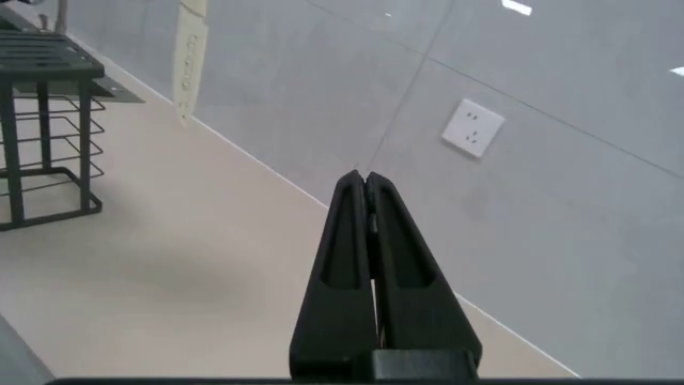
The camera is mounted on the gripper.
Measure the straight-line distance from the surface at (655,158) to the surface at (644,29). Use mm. 193 millimeters
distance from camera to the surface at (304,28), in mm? 765 millimeters
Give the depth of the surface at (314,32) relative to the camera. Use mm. 756 millimeters
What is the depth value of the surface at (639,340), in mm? 610 millimeters
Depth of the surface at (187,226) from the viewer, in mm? 546 millimeters
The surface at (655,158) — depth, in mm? 538 millimeters
